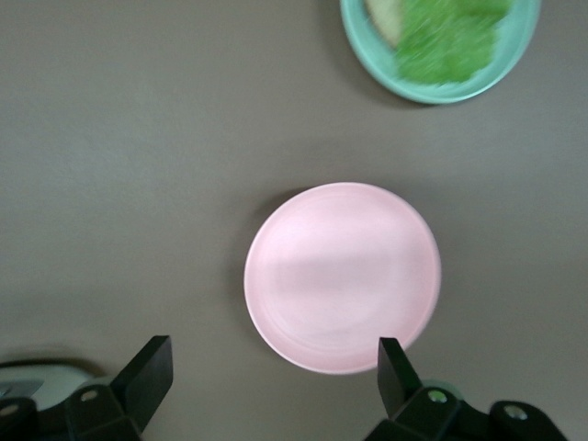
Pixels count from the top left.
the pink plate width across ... 20.4 cm
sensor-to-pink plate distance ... 37.9 cm
